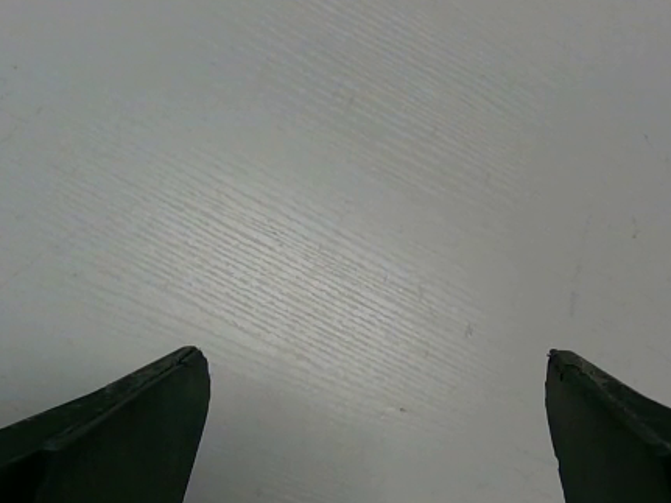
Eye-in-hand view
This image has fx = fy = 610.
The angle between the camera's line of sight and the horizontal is 73°.
